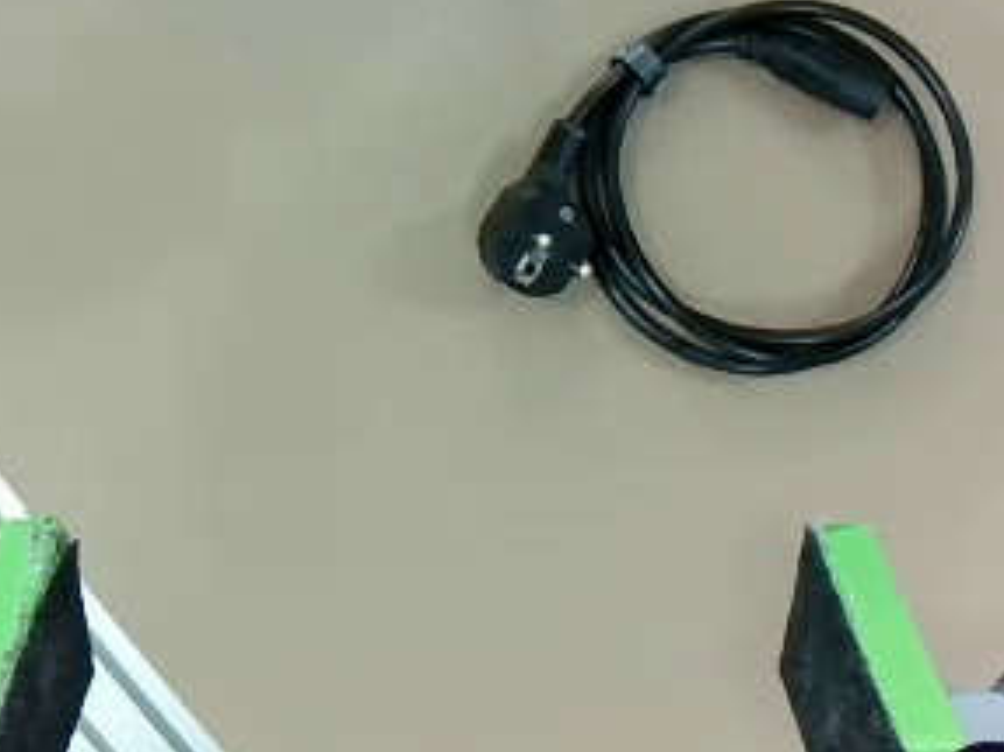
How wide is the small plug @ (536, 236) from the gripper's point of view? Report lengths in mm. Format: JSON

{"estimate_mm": 33}

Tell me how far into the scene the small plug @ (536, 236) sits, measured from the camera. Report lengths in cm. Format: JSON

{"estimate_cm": 43.4}

